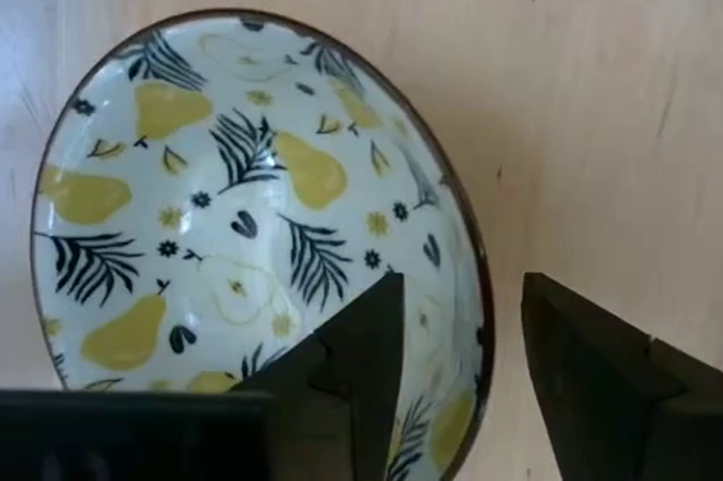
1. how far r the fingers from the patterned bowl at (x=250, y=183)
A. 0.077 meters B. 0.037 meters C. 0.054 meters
A
